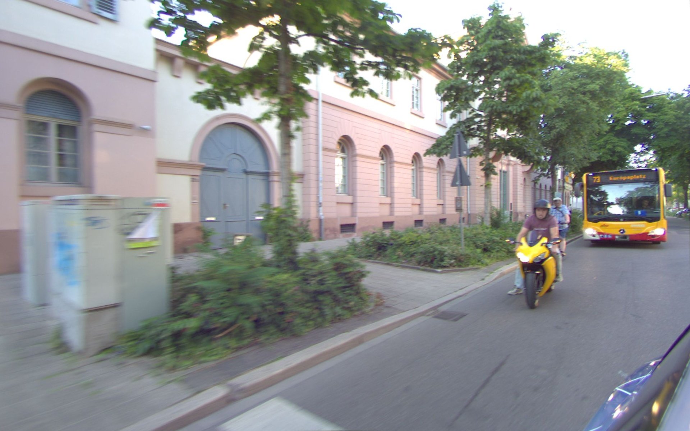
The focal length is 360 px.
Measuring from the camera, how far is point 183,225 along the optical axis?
10.0 m

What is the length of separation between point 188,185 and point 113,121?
98.2 inches

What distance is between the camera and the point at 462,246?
32.1ft

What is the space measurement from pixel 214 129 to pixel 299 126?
21.4 ft

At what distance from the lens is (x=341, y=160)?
15.5 meters

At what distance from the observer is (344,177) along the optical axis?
1555cm

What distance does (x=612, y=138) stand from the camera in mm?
30018

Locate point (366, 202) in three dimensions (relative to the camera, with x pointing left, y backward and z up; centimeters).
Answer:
(-117, -1594, 39)

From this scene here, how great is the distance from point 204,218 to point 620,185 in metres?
15.2

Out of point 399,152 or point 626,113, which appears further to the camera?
point 626,113

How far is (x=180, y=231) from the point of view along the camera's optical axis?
997 centimetres

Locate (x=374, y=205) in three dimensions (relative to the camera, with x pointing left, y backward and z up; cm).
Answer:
(-157, -1642, 25)

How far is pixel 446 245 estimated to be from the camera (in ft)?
30.5

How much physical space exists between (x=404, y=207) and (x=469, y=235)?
25.7 feet

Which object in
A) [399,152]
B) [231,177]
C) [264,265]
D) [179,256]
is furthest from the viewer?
[399,152]

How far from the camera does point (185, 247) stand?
1008 centimetres

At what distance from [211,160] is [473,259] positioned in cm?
804

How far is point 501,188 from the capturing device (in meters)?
31.5

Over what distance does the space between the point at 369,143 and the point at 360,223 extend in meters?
3.58

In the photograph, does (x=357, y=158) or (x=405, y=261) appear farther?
(x=357, y=158)

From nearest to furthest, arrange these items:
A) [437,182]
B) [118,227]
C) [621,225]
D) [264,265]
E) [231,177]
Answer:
[118,227], [264,265], [231,177], [621,225], [437,182]

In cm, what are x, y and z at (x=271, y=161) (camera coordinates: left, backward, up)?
(243, -1255, 171)

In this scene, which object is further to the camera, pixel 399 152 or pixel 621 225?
pixel 399 152
